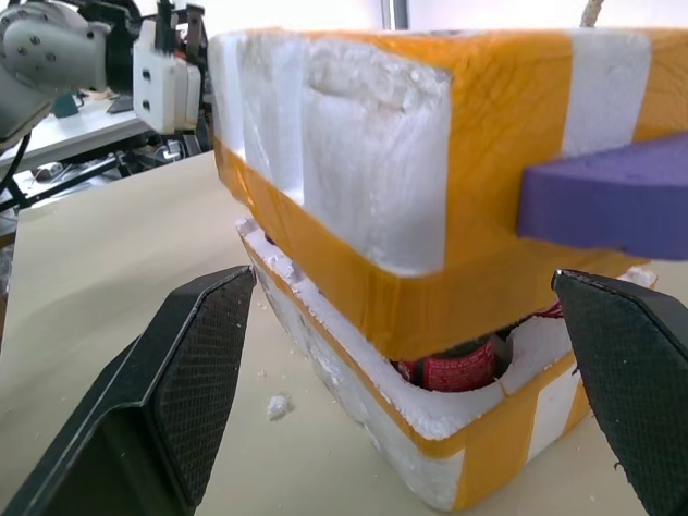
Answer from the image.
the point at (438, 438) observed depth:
182 millimetres
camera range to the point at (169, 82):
281 millimetres
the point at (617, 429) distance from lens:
76 millimetres
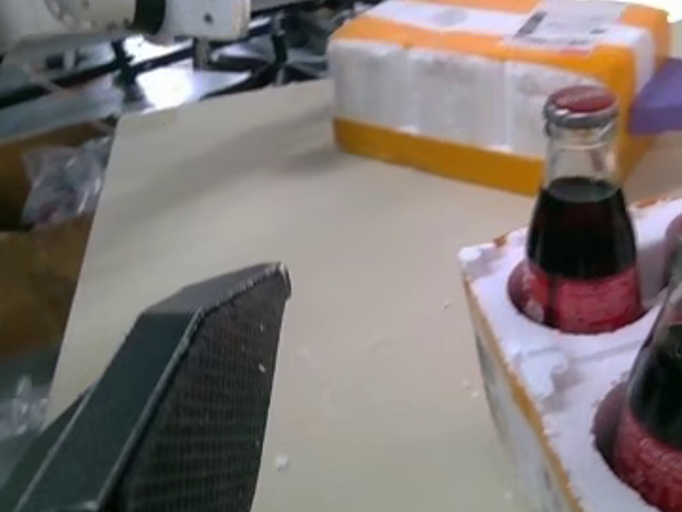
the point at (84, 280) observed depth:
562 millimetres
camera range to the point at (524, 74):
520 millimetres
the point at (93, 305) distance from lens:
538 millimetres
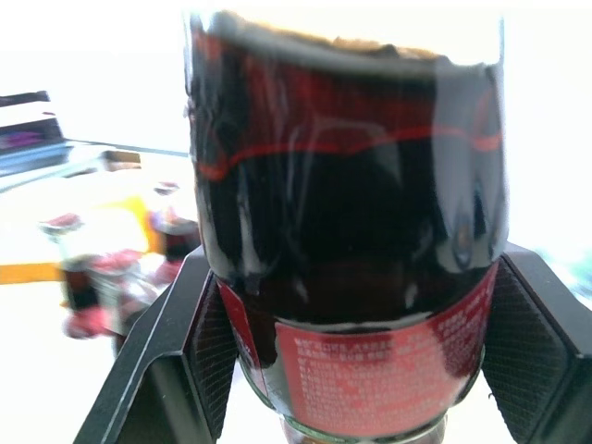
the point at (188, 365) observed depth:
59 millimetres
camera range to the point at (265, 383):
64 millimetres
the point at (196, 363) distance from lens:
60 millimetres
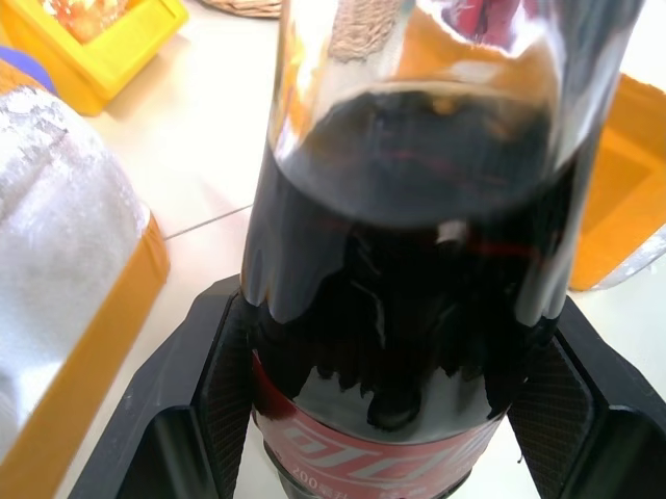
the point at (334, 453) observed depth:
67 millimetres
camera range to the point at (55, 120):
135 millimetres
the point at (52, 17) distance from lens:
233 millimetres
